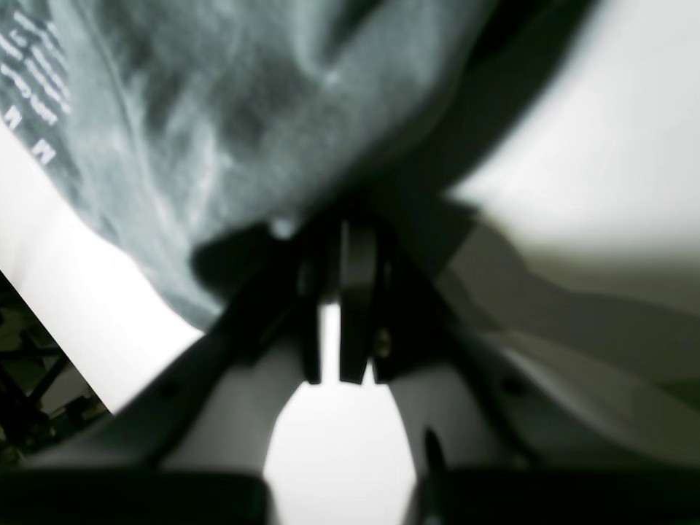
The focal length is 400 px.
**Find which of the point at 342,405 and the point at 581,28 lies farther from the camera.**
the point at 342,405

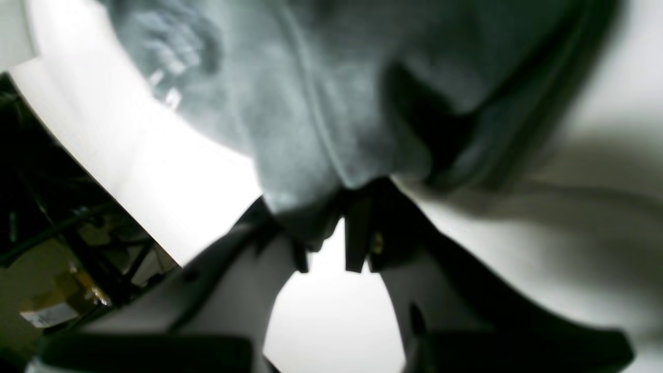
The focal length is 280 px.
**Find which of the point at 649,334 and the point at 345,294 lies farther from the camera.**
the point at 345,294

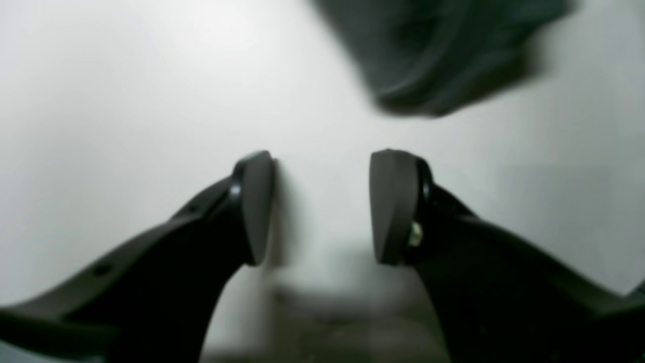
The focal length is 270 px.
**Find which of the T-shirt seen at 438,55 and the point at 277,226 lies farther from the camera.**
the point at 277,226

